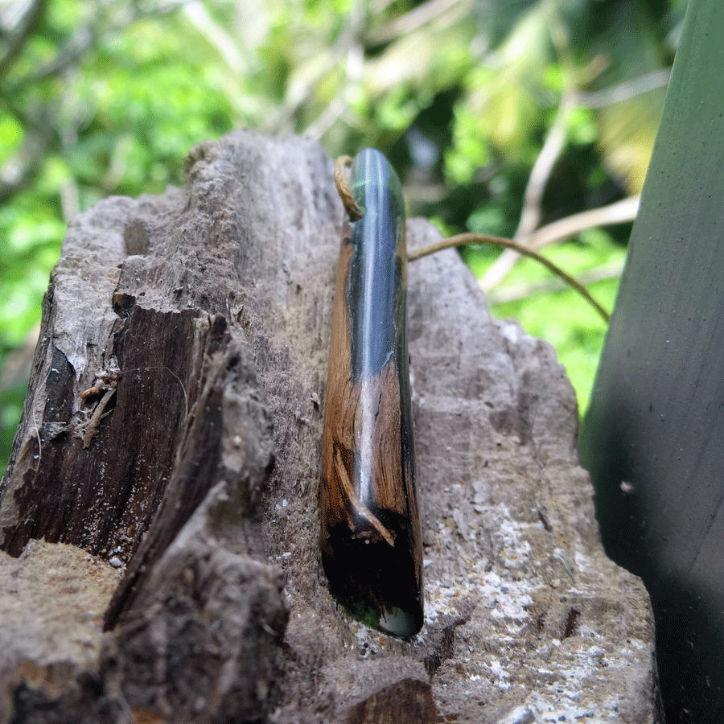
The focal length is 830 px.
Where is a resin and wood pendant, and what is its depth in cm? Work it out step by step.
Pixel: (372, 418)
Opposite edges: (368, 149), (376, 627)
Span in pixels = √((376 - 368)² + (627 - 149)²) = 478 px
True span ≈ 4.7 cm
Distance = focal length · true span / span in pixels = 830 · 4.7 / 478 = 8.2 cm
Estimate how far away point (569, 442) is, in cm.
10.3
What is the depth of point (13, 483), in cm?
8.0
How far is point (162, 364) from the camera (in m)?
0.08
